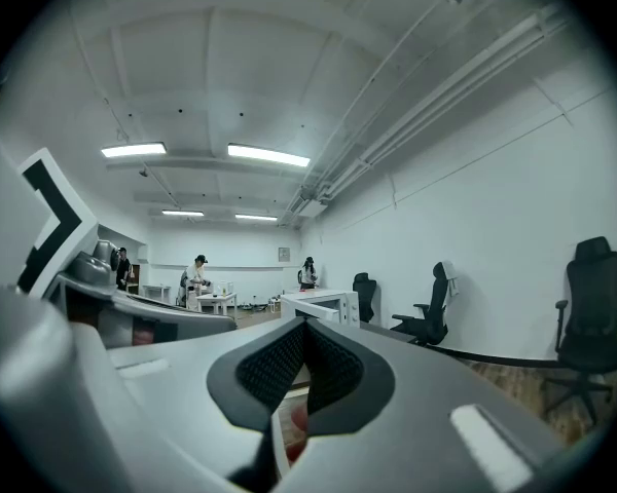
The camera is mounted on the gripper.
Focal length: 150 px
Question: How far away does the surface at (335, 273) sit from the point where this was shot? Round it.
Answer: 379 cm.

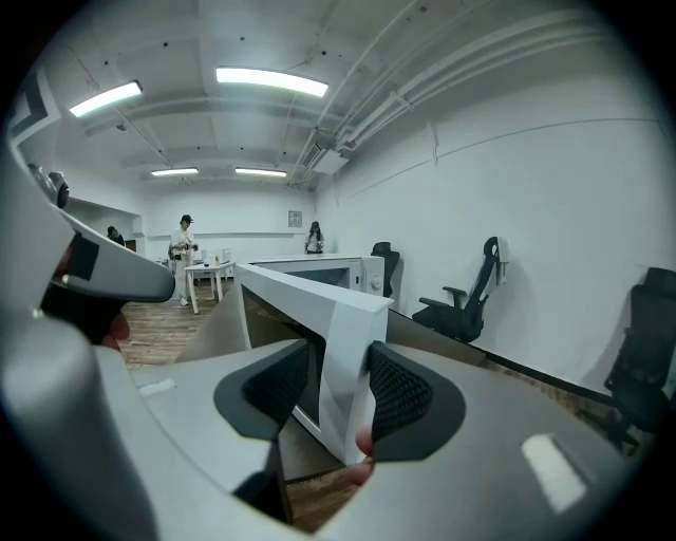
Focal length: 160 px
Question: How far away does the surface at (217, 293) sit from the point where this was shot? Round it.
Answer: 254 cm.

